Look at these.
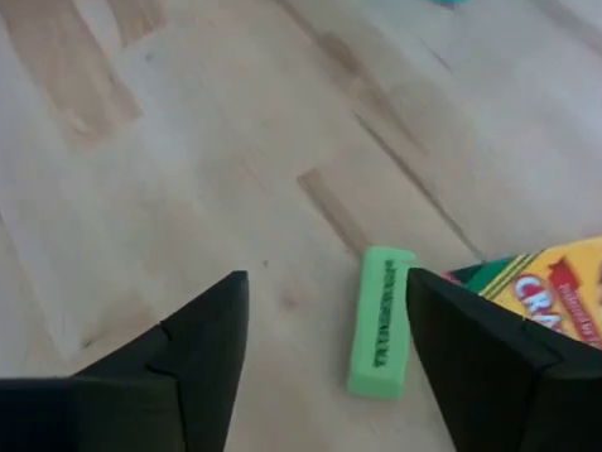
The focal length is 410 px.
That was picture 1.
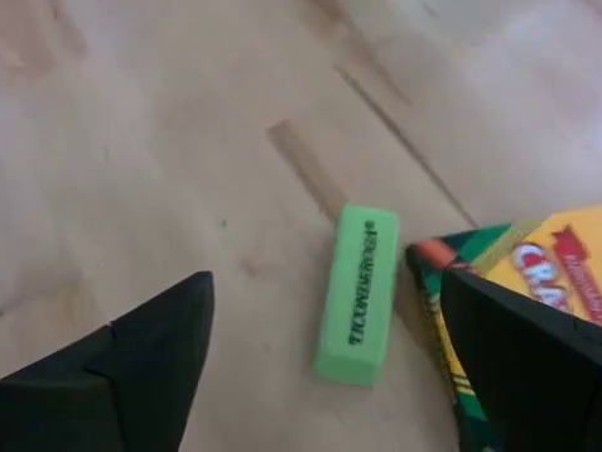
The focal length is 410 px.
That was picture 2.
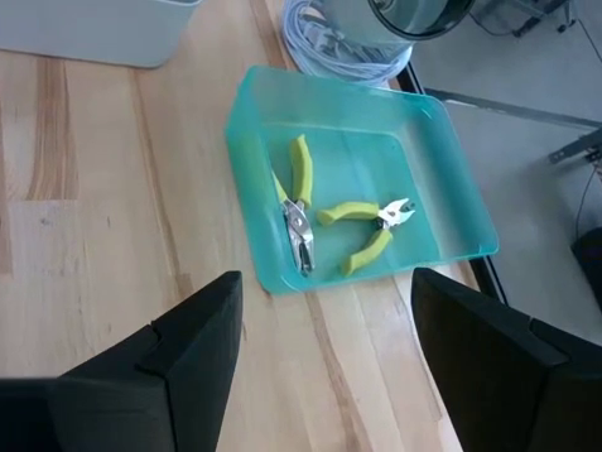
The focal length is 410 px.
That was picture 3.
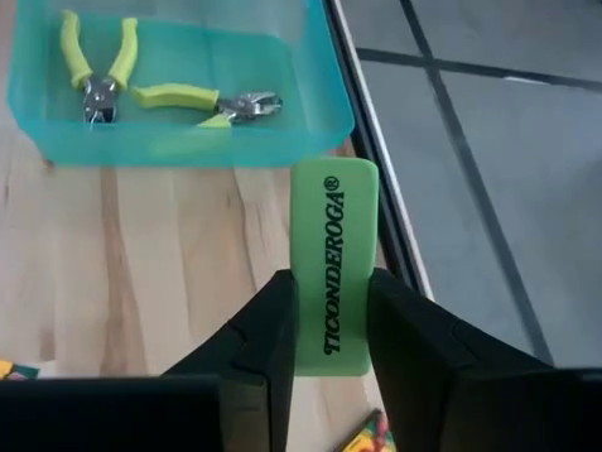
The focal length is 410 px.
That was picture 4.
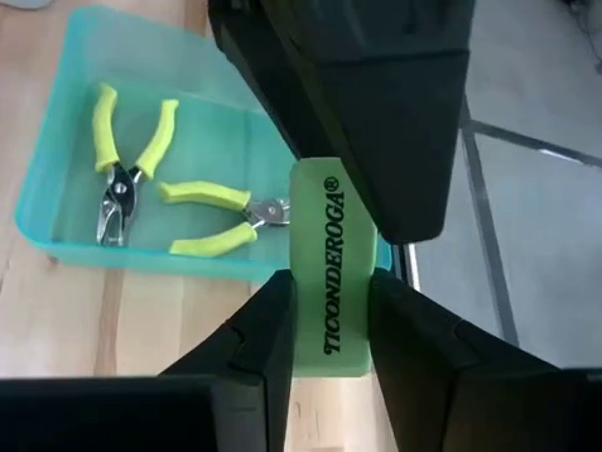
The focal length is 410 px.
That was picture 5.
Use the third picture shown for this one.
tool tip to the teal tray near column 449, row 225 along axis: 341 millimeters.
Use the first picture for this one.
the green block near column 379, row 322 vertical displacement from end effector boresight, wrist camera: Down 39 millimeters.
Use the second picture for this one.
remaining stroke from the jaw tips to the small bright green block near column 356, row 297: 23 millimeters.
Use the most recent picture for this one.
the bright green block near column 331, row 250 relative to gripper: Left 2 millimeters, up 14 millimeters, back 5 millimeters.
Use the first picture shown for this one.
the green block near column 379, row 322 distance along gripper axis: 43 millimeters.
